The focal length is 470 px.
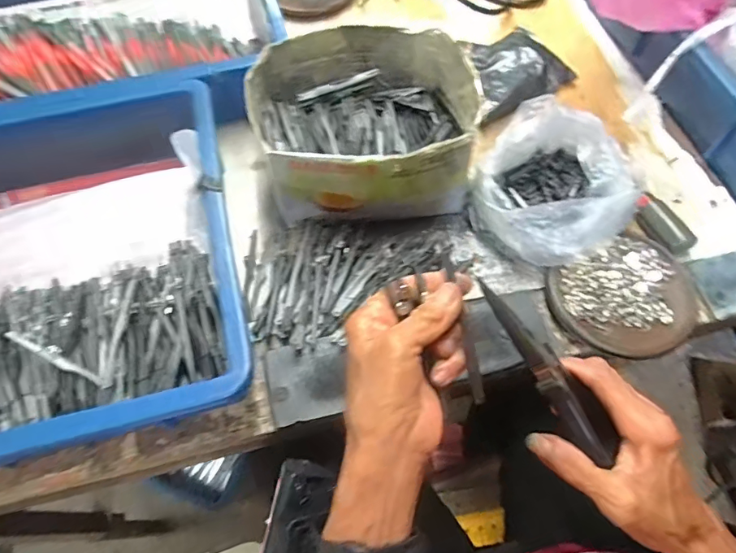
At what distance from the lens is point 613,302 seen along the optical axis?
377 millimetres

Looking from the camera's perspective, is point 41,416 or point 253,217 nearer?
point 41,416

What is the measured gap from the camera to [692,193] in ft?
1.437

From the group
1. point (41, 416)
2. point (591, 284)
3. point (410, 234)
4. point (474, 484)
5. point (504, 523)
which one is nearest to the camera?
point (41, 416)

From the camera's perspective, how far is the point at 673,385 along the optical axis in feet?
3.180

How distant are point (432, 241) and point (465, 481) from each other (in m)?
0.297

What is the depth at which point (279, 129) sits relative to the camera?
389 millimetres

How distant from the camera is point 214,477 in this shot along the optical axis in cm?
85.6

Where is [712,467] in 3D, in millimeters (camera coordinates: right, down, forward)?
(667, 369, 912)

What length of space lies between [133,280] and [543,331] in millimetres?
313

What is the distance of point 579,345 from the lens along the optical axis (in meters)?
0.370

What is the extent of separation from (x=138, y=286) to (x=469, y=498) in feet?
1.339

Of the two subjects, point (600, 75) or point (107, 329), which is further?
point (600, 75)

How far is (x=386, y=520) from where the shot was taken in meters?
0.239

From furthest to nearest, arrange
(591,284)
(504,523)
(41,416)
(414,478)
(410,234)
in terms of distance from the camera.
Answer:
1. (504,523)
2. (410,234)
3. (591,284)
4. (41,416)
5. (414,478)

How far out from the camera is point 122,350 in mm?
326

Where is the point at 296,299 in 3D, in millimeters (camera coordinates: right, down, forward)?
(-56, 18, 373)

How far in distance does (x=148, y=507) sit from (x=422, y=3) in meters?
0.888

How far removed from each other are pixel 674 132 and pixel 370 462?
1.492ft

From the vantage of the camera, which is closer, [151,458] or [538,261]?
[151,458]

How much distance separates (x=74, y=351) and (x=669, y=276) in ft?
1.507

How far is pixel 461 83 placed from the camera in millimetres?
402

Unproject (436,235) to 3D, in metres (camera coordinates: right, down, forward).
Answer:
(0.061, -0.037, 0.419)
